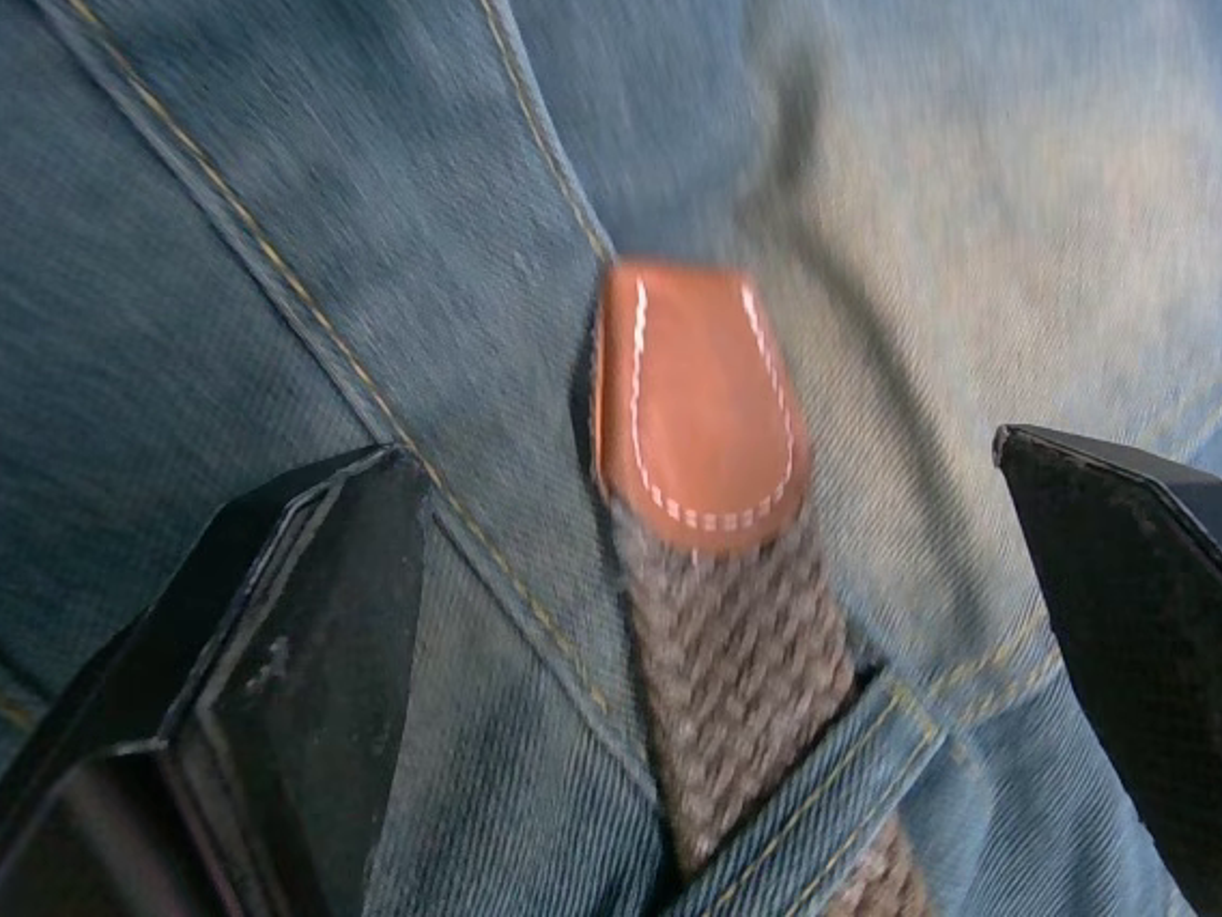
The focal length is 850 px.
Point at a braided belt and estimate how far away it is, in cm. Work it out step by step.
Pixel: (711, 532)
Edges: (664, 265), (770, 795)
Size in pixels = sqrt((770 - 664)^2 + (795 - 265)^2) = 540 px
Actual size ≈ 7.1 cm
Depth = focal length * actual size / size in pixels = 850 * 7.1 / 540 = 11.2 cm
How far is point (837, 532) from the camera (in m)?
0.13
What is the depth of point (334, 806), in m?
0.07
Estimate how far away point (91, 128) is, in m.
0.09
